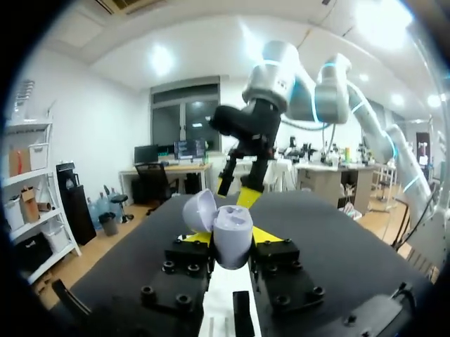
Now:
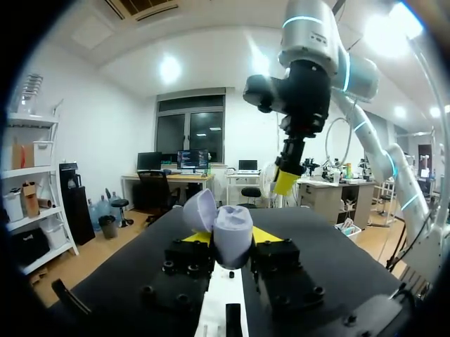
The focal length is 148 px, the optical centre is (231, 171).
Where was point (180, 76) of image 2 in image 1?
[173, 67]
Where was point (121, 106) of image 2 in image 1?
[115, 101]
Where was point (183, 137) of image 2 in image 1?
[179, 128]
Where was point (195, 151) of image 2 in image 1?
[192, 140]
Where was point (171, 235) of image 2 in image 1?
[171, 225]
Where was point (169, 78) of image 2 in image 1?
[161, 71]
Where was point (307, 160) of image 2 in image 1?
[305, 145]
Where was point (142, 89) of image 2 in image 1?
[135, 83]
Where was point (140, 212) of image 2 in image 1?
[140, 206]
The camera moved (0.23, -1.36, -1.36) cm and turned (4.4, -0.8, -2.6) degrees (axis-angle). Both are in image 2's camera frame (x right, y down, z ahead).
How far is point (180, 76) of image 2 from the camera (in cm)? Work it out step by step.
Same point in image 1: (173, 67)
Lens distortion: too large to triangulate
Depth by eye ≈ 212.3 cm
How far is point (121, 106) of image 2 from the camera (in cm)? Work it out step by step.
Same point in image 1: (115, 101)
Lens distortion: too large to triangulate
Depth by eye ≈ 203.8 cm
